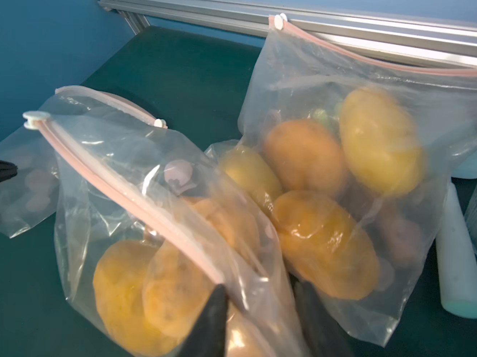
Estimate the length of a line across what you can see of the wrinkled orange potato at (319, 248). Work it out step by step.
True size: about 5.4 cm
Edges: (295, 270), (353, 219)
Size in the image = sqrt((353 - 295)^2 + (270 - 219)^2) = 77 px
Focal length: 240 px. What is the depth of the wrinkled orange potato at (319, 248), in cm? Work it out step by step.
Depth = focal length * true size / size in the image = 240 * 5.4 / 77 = 16.8 cm
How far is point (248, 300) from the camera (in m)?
0.09
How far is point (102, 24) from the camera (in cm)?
55.0
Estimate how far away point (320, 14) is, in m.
0.31
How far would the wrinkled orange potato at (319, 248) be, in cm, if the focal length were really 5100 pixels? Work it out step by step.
Depth = focal length * true size / size in the image = 5100 * 5.4 / 77 = 357.7 cm
